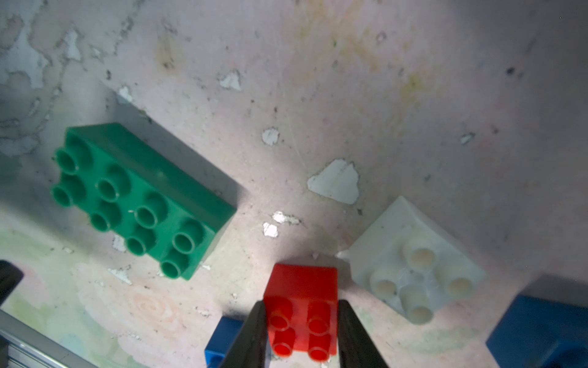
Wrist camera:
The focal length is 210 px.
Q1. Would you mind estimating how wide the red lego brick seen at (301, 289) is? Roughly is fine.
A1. 3cm

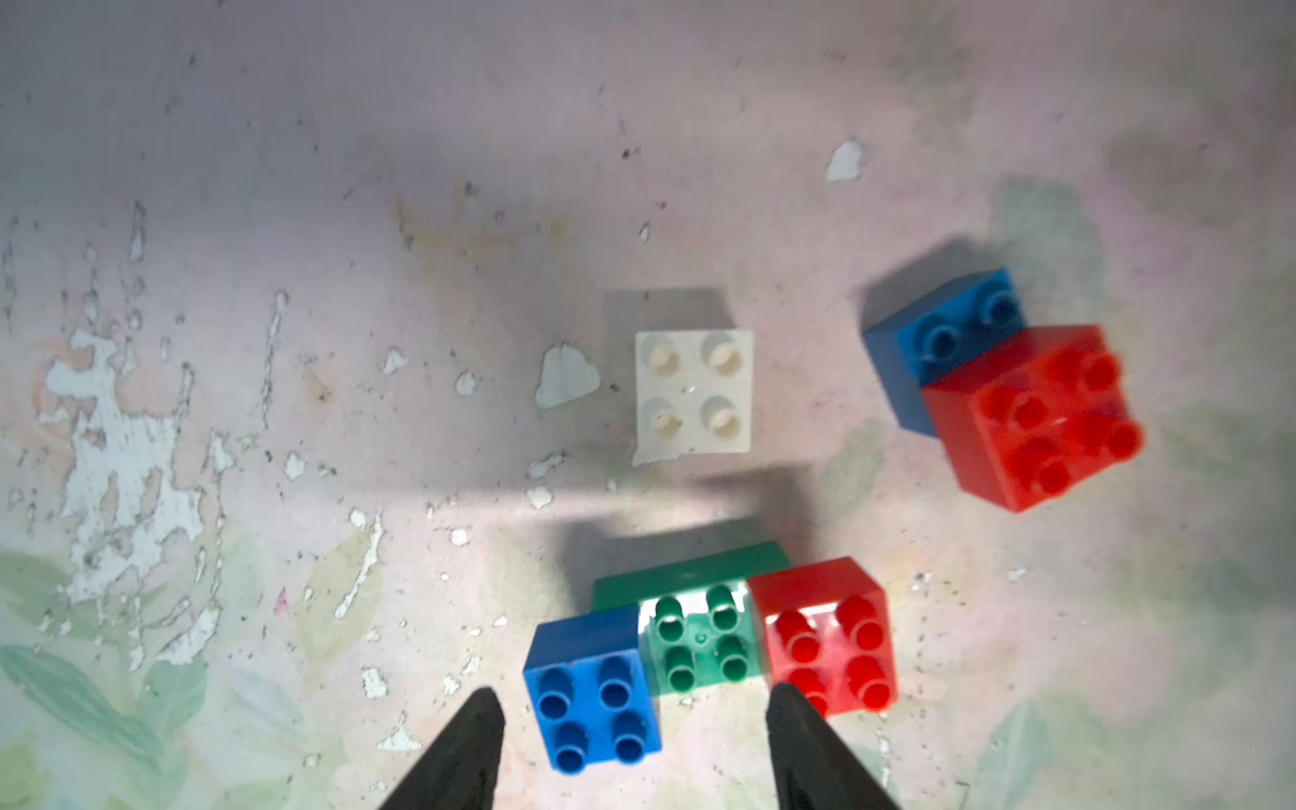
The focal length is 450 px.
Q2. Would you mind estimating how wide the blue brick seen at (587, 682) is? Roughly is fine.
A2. 3cm

